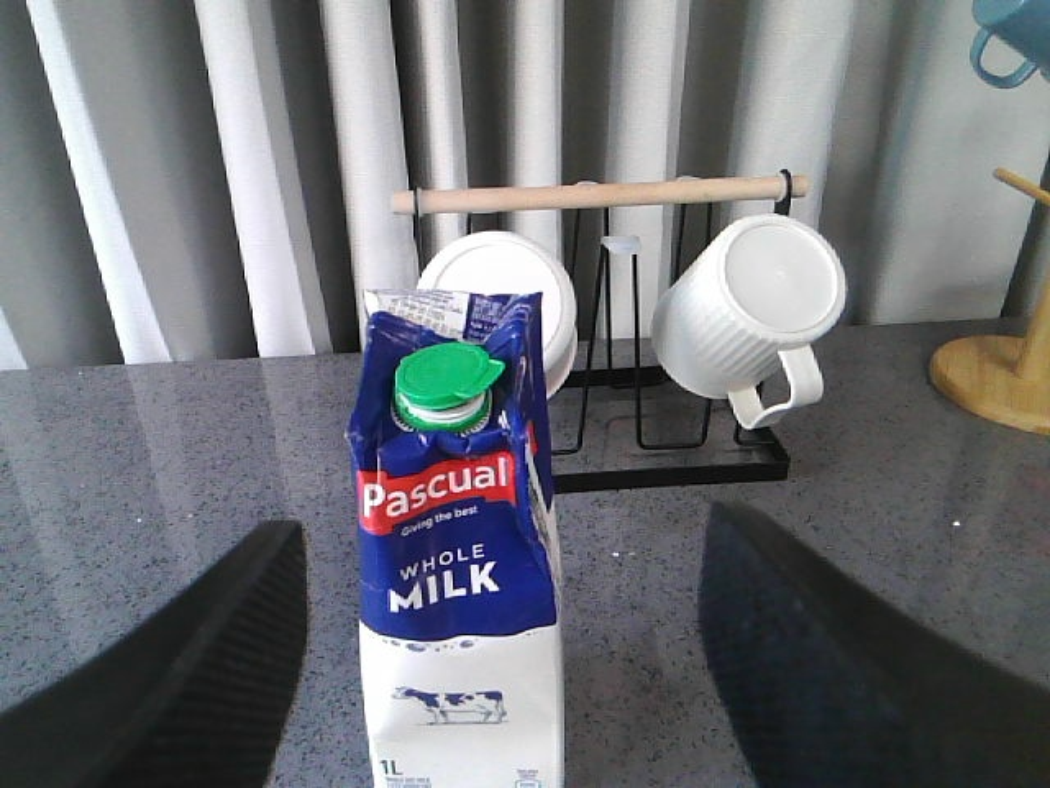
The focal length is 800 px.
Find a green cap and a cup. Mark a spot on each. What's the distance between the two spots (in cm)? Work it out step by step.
Green cap: at (438, 378), depth ≈ 24.4 cm
Cup: at (763, 291), depth ≈ 42.1 cm
Gap across the image ≈ 15.6 cm
Depth gap = 42.1 − 24.4 = 17.7 cm
Distance = √(gap across the image² + depth gap²) = √(15.6² + 17.7²) = 23.6 cm
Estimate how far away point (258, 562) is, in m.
0.094
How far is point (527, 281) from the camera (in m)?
0.420
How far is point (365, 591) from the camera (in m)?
0.255
